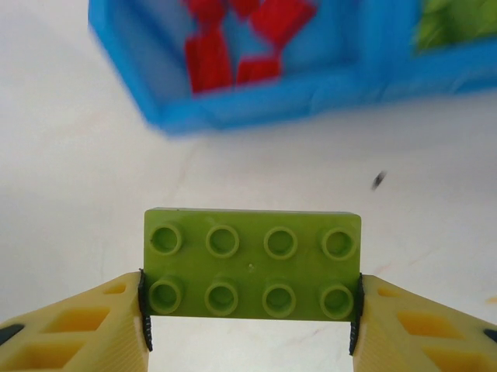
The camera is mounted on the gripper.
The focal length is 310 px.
**For the blue tray at x=352, y=57, the stationary target, which direction must the green lego at x=234, y=263 be moved horizontally in the image?**
right

**To land on the green lego at x=234, y=263, should the blue tray at x=352, y=57 move up or down on screen?**
down

**Do you think the green lego at x=234, y=263 is narrow enough for the gripper fingers if they open to 20mm?**
no

**From the camera's viewpoint, does the green lego at x=234, y=263 sit closer or farther than the blue tray at x=352, y=57?**
closer

